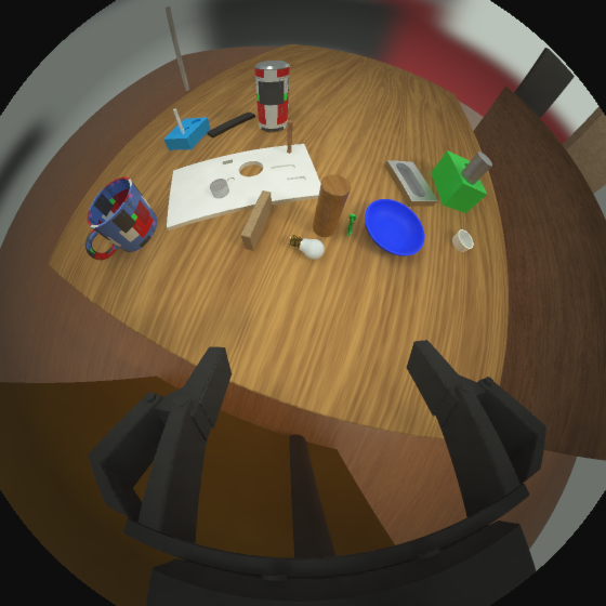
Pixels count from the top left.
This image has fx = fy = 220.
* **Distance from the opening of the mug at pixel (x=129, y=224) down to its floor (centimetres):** 7.3 cm
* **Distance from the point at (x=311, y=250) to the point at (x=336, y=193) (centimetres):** 7.1 cm
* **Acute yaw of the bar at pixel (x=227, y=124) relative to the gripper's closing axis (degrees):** 44 deg
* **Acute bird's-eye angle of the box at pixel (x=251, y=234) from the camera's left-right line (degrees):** 75 deg
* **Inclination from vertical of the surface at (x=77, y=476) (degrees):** 0 deg
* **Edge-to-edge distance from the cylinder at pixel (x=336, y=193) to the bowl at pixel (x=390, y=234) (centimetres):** 3.3 cm
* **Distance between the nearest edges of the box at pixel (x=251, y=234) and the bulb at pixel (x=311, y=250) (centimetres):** 3.8 cm
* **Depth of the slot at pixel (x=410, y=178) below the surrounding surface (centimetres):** 1.0 cm
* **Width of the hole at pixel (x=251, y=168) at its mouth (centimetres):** 3.7 cm
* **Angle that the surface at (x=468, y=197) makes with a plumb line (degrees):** 0 deg
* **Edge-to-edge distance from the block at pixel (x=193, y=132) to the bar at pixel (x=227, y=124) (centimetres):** 0.7 cm
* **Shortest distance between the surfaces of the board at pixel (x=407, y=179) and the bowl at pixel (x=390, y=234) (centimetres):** 2.9 cm
